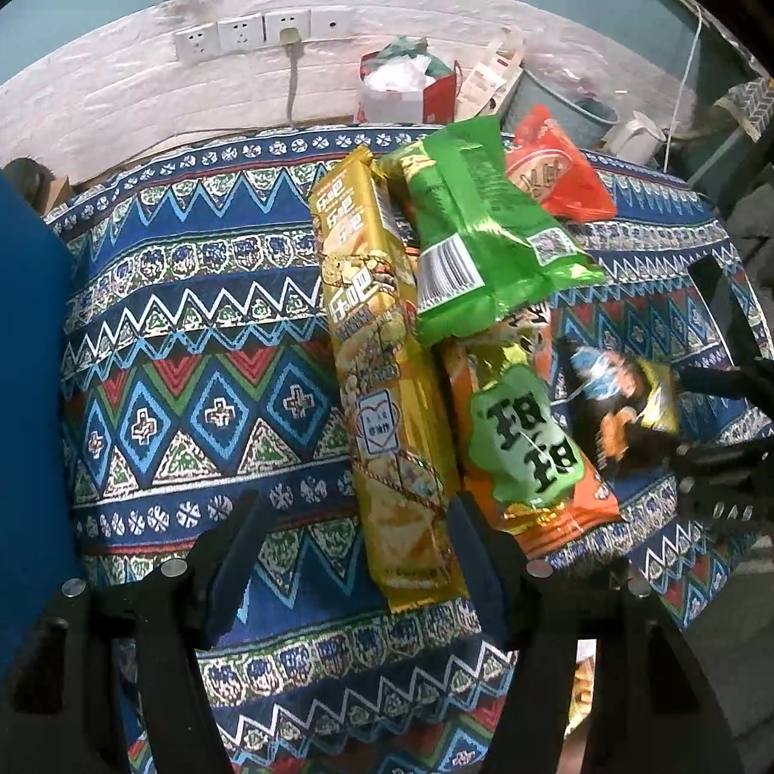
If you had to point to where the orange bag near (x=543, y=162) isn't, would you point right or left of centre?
Left.
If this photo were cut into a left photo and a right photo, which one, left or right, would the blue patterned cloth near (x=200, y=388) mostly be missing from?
Right.
